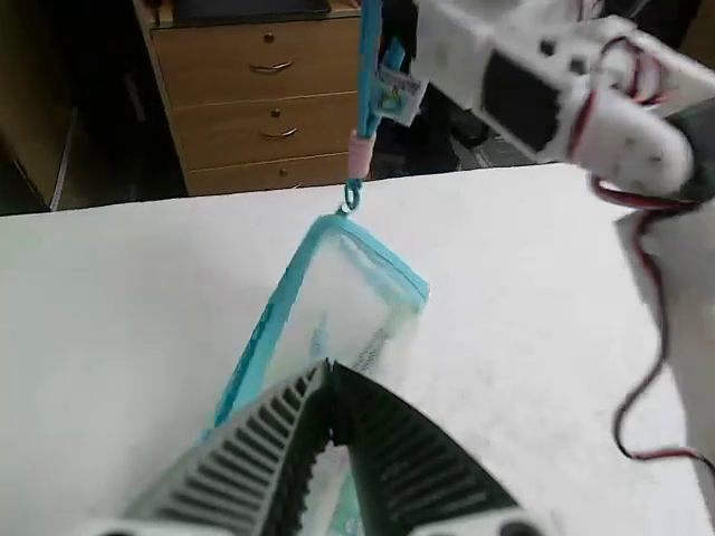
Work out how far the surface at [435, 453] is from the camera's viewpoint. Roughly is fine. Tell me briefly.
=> 10cm or so.
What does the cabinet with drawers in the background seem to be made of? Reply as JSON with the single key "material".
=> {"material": "wood"}
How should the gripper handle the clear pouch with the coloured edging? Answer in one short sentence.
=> Grip it gently by an edge, since it looks soft and flexible.
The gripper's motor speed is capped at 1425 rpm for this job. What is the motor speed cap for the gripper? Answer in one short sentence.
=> The gripper's motor speed is capped at 1425 rpm.
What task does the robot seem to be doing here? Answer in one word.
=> Grasping
